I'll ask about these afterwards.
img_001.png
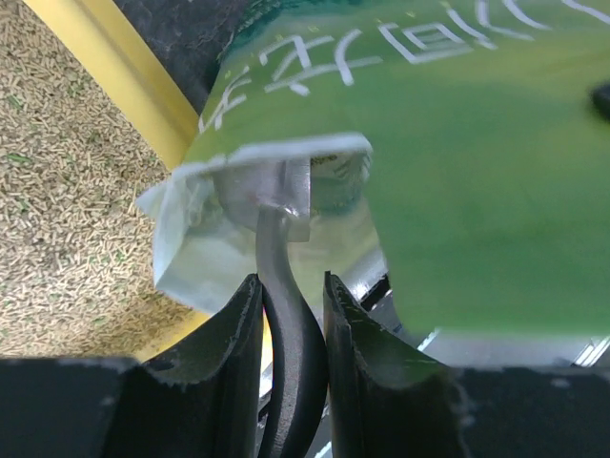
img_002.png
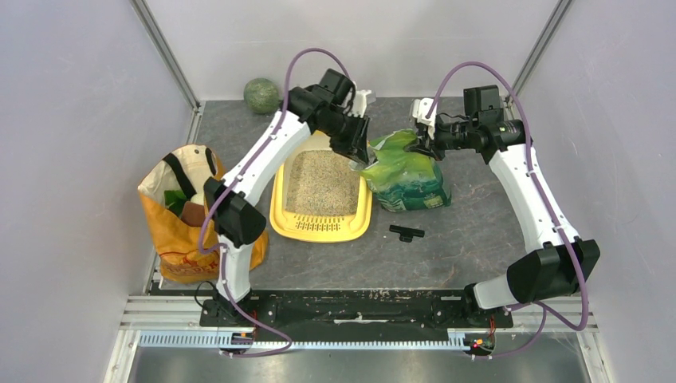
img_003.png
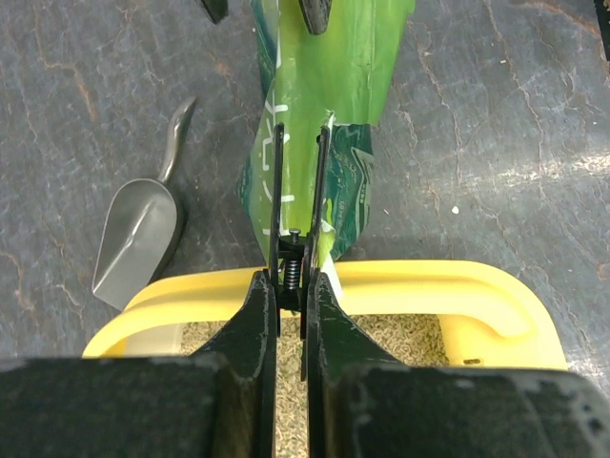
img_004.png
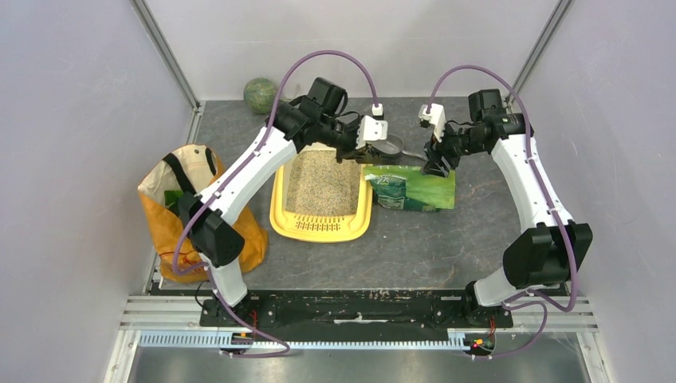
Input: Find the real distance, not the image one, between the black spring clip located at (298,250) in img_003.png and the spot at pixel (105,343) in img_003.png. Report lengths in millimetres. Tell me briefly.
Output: Close to 205 millimeters.
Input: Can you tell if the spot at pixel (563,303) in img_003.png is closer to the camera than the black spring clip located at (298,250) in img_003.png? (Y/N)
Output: N
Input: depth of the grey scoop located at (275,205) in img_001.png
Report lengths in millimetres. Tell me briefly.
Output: Roughly 140 millimeters from the viewpoint.
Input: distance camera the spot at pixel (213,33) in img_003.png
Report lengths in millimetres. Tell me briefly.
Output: 463 millimeters, roughly.
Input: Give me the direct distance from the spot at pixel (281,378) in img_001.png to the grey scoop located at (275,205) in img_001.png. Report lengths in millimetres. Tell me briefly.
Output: Roughly 58 millimeters.
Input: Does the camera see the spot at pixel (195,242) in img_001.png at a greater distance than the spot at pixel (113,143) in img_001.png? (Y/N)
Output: N
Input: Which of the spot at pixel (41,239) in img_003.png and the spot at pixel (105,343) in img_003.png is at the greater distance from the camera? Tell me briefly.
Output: The spot at pixel (41,239) in img_003.png sits farther back.
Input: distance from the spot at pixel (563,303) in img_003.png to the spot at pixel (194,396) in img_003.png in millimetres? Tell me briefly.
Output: It's about 411 millimeters.
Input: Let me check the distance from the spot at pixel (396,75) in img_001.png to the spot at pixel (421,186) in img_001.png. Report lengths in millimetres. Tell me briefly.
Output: My estimate is 46 millimeters.
